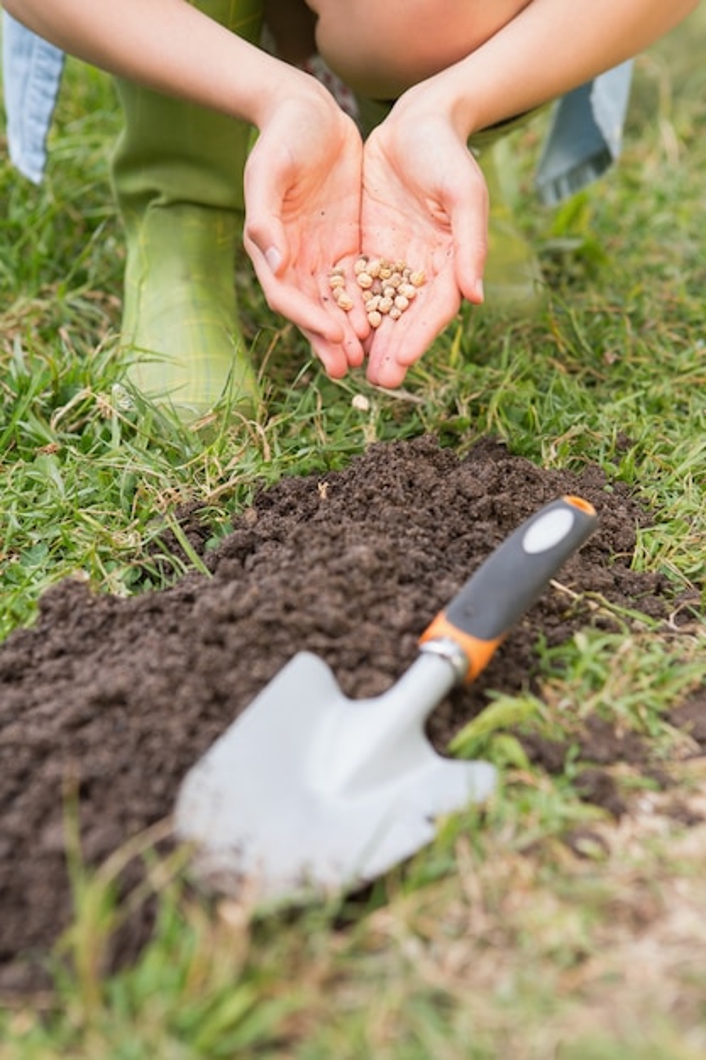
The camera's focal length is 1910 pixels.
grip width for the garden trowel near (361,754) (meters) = 0.099
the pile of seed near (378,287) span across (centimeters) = 5.2
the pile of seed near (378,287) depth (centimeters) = 108.9
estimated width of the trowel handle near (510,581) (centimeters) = 3.0
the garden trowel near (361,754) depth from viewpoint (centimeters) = 85.1
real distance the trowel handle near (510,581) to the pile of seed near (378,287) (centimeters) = 26.0
